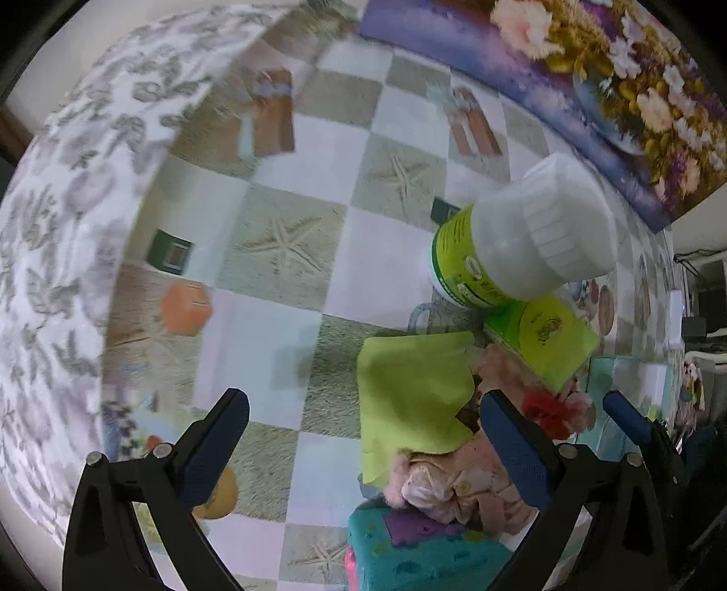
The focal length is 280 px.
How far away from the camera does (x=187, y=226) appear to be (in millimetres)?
128

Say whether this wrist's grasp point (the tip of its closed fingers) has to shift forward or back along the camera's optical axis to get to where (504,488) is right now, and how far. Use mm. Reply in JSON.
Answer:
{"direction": "back", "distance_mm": 20}

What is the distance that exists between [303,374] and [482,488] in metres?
0.114

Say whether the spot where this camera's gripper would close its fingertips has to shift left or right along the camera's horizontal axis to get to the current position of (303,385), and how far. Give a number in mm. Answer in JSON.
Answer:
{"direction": "left", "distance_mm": 31}

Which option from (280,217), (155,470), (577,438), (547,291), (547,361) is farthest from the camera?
(577,438)

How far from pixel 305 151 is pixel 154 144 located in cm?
11.9

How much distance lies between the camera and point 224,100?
0.128 m

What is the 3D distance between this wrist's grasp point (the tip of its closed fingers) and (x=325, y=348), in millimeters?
31

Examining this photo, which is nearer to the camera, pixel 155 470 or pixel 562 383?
pixel 155 470

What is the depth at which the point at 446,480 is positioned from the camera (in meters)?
0.120

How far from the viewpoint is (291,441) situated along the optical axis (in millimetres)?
140

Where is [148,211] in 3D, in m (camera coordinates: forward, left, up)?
(0.110, 0.115, 0.054)

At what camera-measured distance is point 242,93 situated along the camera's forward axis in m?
0.136

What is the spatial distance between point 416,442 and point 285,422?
7.1cm

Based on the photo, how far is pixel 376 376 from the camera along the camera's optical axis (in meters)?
0.140

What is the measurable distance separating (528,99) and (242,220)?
0.326m

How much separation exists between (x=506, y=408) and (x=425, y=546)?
81 mm

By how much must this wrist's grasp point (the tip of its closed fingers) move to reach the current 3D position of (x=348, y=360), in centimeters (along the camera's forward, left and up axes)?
(2.1, 0.7, 0.9)

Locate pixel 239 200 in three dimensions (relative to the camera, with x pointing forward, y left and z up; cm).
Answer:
(14.2, 7.1, 6.5)

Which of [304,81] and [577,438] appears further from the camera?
[577,438]

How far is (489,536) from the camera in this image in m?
0.103

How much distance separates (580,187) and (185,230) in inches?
7.42

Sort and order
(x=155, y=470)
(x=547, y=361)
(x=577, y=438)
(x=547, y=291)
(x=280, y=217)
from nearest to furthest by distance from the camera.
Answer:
(x=155, y=470)
(x=547, y=291)
(x=547, y=361)
(x=280, y=217)
(x=577, y=438)

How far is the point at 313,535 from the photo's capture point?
135mm

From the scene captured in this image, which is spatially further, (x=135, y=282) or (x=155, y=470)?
(x=135, y=282)

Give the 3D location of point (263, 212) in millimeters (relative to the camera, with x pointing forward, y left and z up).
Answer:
(146, 57, 57)

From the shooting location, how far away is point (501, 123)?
20.1 cm
